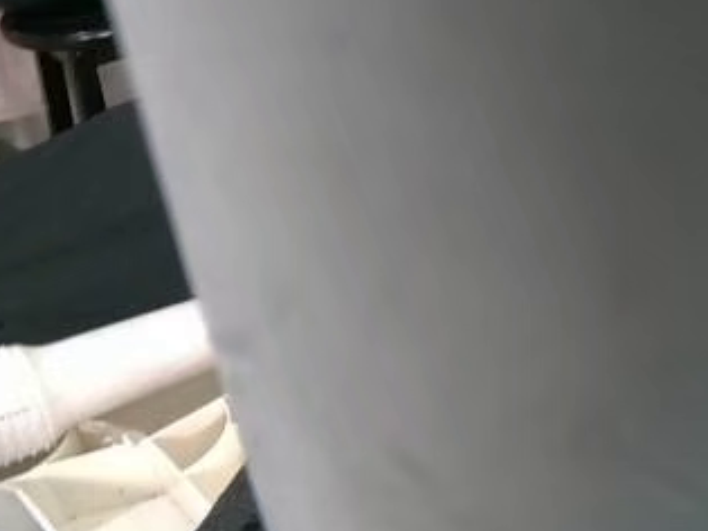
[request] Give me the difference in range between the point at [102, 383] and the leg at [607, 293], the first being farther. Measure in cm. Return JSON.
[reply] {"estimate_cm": 35.5}
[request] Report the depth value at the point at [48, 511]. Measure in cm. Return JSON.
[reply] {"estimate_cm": 38.5}
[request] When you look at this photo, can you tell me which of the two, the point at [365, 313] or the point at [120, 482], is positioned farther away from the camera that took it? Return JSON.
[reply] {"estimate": "point at [120, 482]"}
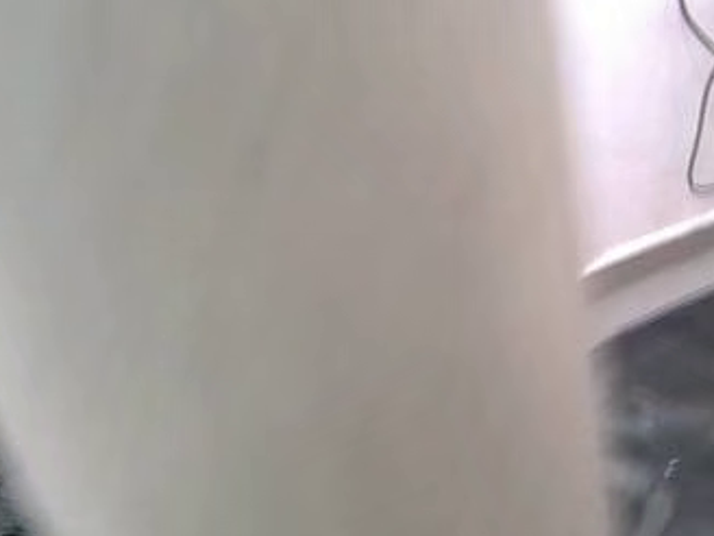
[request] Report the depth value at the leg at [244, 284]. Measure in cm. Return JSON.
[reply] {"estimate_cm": 4.6}
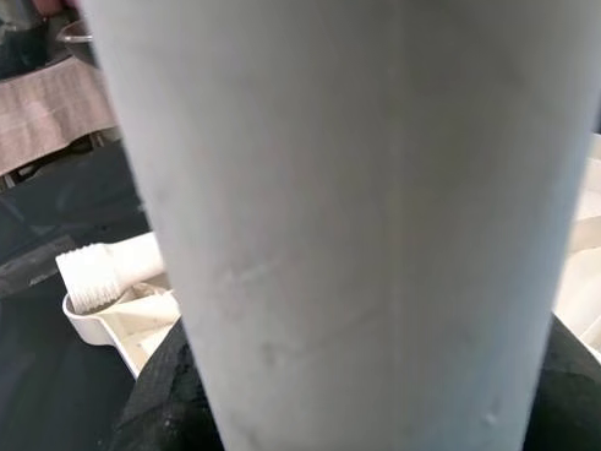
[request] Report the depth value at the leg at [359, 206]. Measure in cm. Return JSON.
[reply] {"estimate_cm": 4.7}
